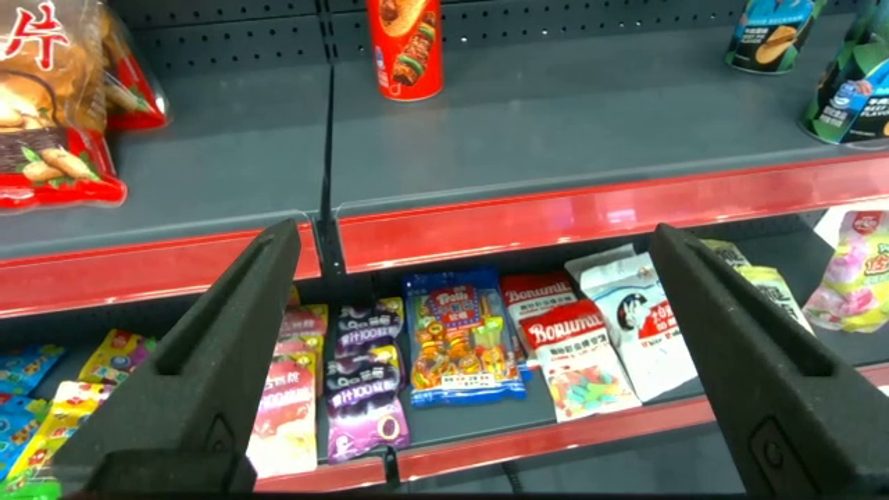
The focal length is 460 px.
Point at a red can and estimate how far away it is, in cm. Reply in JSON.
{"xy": [409, 40], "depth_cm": 40.8}
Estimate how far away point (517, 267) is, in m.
0.813
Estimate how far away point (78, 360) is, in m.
0.725
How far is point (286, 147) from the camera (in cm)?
39.0
